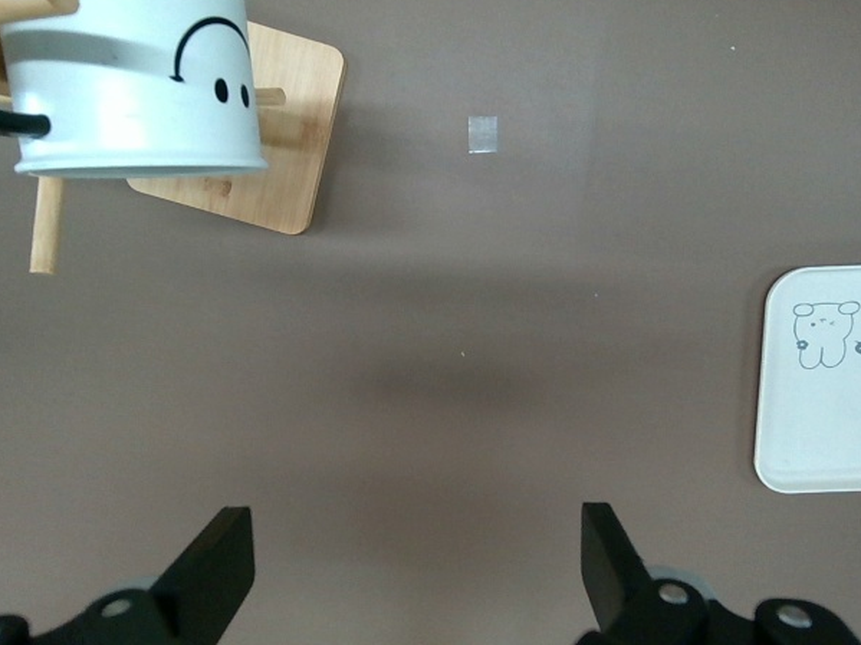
1. gap between jaw tips and the cup, in cm? Leave out the unit.
17.7
2. gap between jaw tips and the wooden peg seen at (51, 191), in cm? Leave out the unit.
22.6
